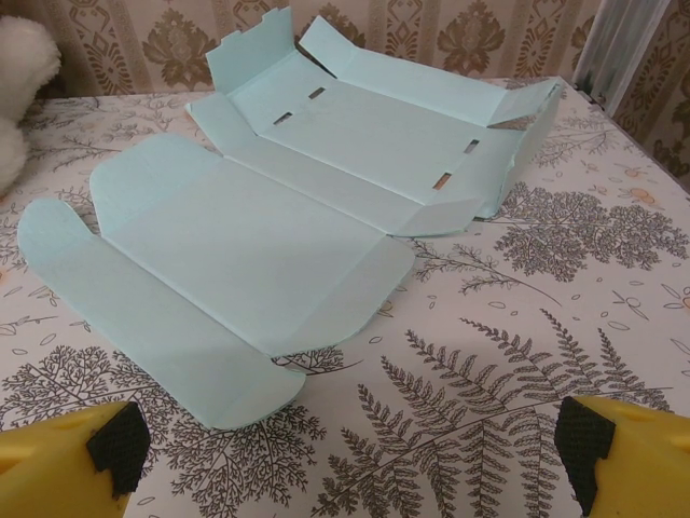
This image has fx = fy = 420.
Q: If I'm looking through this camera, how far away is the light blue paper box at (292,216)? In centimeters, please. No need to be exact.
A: 27 centimeters.
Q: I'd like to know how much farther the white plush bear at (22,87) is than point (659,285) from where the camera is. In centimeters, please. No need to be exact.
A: 10 centimeters.
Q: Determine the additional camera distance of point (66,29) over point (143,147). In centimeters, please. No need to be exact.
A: 9 centimeters.
